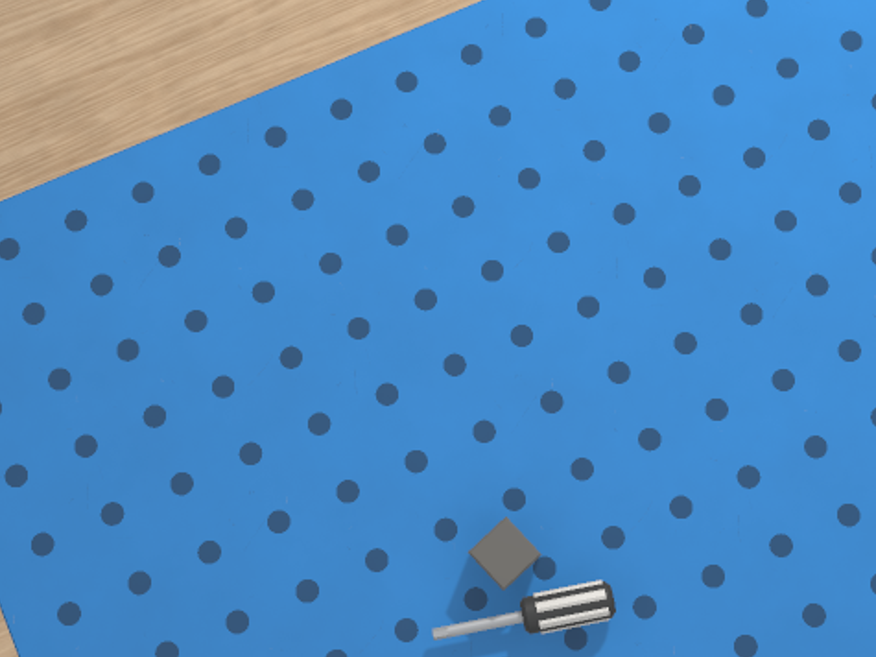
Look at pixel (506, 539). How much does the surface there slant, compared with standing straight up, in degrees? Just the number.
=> 90
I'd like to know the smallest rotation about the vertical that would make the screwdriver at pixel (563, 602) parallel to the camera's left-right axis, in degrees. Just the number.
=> 11
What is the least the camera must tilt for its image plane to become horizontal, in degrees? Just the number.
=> 14
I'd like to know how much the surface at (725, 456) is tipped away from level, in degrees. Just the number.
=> 0
